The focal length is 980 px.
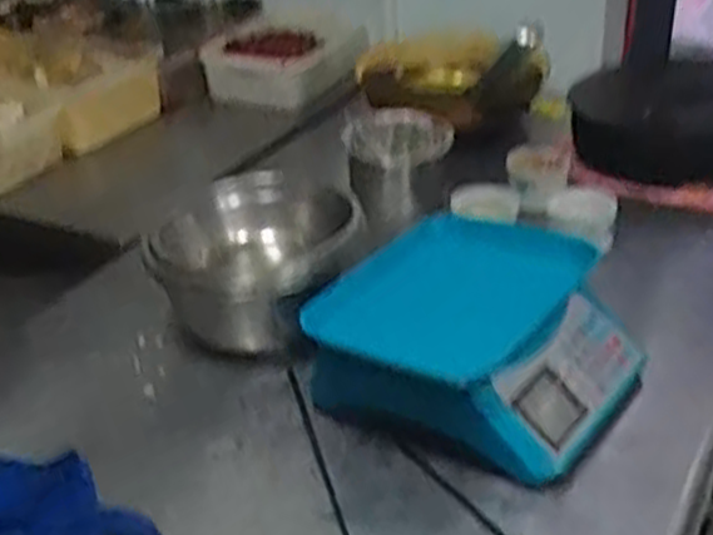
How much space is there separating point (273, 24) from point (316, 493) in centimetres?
106.1

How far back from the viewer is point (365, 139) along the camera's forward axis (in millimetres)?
1343

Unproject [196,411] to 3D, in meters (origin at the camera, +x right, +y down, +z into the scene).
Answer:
(-0.167, 0.151, 1.014)

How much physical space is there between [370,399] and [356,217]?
230 millimetres

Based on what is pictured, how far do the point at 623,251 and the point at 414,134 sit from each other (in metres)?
0.33

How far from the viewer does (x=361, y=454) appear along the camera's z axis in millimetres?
924

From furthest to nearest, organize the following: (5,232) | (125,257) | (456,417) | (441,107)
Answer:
(441,107), (5,232), (125,257), (456,417)

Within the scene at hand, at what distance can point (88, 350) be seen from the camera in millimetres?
1077

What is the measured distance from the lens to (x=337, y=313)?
97.9cm

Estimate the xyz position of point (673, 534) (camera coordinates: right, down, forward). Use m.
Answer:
(0.266, 0.224, 0.839)

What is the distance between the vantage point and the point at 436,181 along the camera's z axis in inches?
51.65

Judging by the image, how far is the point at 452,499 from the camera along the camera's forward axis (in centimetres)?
86.1

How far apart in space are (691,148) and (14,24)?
3.927 feet

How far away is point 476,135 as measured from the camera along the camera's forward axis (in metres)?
1.32

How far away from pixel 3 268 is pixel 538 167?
0.84 m

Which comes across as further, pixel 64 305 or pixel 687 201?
pixel 687 201

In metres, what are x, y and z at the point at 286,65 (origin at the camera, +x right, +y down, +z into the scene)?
(-0.118, -0.338, 1.636)

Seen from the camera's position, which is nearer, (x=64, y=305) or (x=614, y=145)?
(x=64, y=305)

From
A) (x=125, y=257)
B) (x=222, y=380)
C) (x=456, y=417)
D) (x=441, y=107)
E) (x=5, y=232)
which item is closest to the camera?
(x=456, y=417)

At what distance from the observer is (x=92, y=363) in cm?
106.3

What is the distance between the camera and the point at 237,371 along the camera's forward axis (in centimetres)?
105.5

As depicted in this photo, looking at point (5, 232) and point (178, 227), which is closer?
point (178, 227)

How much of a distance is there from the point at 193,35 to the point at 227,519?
105.2 centimetres
